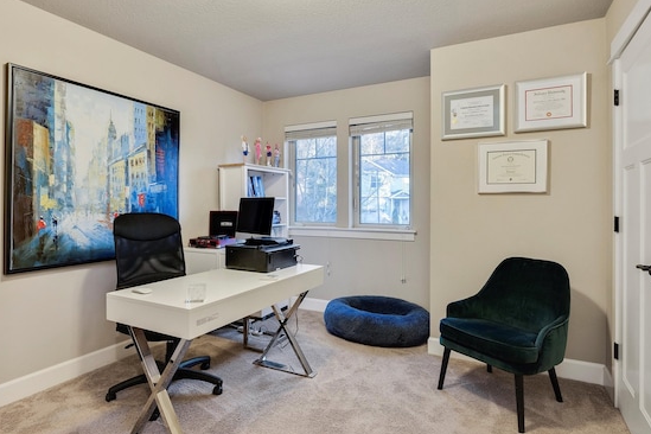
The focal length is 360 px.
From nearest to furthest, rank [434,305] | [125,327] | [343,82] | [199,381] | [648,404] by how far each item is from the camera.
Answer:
[648,404], [125,327], [199,381], [434,305], [343,82]

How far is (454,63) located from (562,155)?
107 centimetres

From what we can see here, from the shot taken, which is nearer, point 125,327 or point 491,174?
point 125,327

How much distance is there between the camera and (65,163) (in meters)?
2.47

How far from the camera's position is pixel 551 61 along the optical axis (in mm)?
2590

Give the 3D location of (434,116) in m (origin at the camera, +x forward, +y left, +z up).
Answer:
(2.96, -0.90, 0.82)

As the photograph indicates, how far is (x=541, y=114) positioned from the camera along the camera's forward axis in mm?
2590

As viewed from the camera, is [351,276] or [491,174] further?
[351,276]

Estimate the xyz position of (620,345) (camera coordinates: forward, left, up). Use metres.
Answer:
(2.15, -1.74, -0.76)

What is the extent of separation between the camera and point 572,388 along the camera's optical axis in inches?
95.8

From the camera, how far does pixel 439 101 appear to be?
2.92m

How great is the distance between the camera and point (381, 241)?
12.6 feet

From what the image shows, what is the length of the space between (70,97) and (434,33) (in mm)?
2631

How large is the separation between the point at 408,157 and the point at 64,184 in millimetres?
2965

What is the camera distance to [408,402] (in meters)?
2.23

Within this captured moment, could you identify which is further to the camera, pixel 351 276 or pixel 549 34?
pixel 351 276

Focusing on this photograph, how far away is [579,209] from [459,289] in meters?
1.02

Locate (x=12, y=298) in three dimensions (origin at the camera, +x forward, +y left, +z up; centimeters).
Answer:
(226, 194, -50)

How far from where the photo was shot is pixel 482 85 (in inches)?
109

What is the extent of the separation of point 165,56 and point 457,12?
7.76ft

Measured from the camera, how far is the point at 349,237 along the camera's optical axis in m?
4.01

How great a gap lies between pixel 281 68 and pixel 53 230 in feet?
7.37

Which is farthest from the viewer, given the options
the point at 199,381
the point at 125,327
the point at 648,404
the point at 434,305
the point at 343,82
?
the point at 343,82
